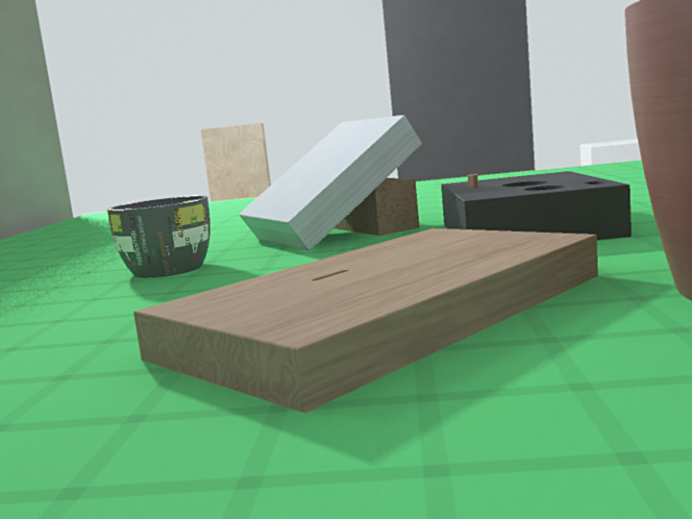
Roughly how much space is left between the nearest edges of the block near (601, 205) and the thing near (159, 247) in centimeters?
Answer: 18 cm.
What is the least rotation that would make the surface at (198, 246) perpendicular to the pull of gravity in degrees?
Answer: 74°.
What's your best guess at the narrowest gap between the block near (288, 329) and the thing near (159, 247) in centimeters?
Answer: 15 cm.
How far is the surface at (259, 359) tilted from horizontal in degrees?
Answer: 90°.
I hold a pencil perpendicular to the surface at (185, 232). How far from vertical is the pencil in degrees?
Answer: 84°.
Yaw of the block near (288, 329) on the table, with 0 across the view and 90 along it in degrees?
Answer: 45°.
